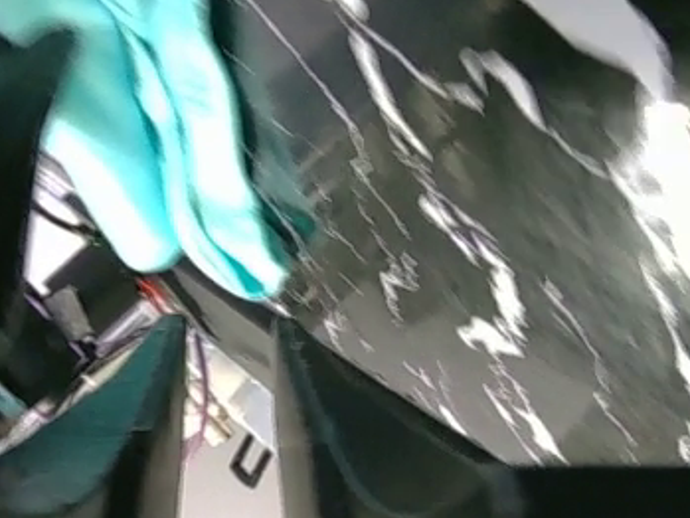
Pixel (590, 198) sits 0.118 meters from the camera.
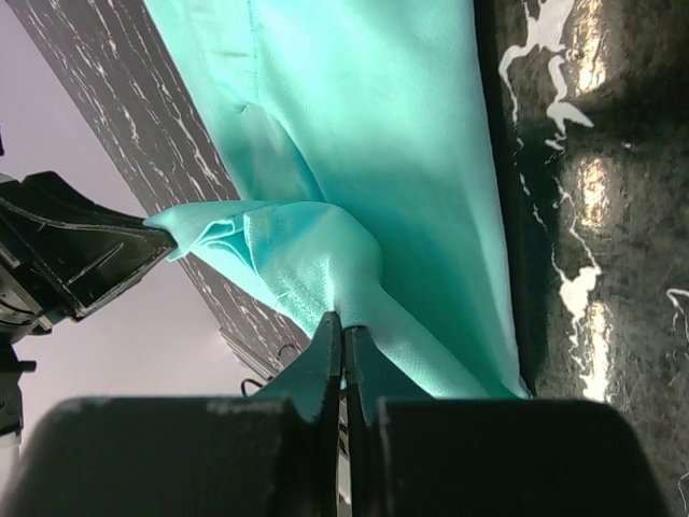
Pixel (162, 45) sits 0.293 meters from the camera.
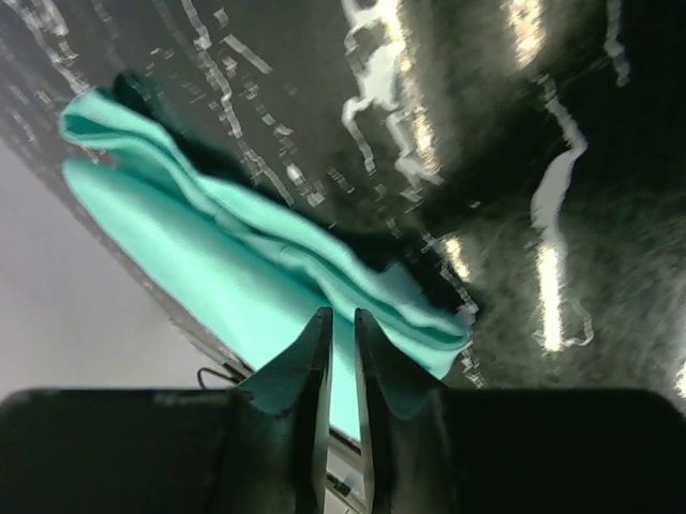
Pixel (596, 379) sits 0.131 meters from the camera.
